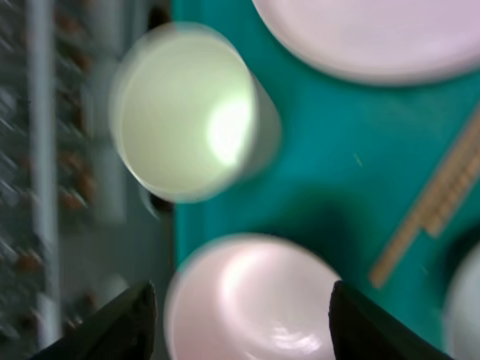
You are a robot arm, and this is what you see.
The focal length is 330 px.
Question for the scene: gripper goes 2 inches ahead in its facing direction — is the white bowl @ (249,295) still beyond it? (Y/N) Y
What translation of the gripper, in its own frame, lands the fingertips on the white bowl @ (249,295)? right: 0.2 inches, then down: 3.8 inches, then forward: 4.0 inches
